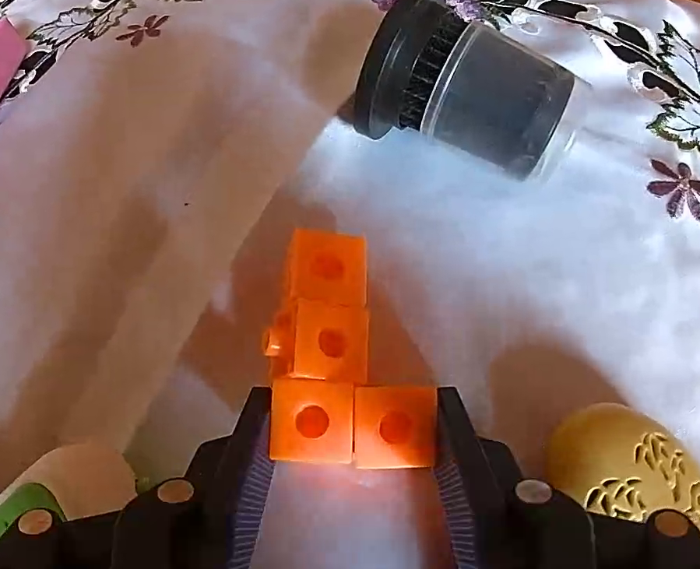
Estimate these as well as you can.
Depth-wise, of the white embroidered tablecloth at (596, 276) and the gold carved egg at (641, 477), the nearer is the gold carved egg.
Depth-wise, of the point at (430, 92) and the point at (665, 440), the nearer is the point at (665, 440).
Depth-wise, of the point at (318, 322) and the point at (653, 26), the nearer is the point at (318, 322).
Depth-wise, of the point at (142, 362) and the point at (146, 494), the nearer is the point at (146, 494).
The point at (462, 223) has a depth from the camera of 0.15m.
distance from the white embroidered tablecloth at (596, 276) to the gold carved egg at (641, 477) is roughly 0.07m
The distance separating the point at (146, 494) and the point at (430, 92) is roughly 0.13m.
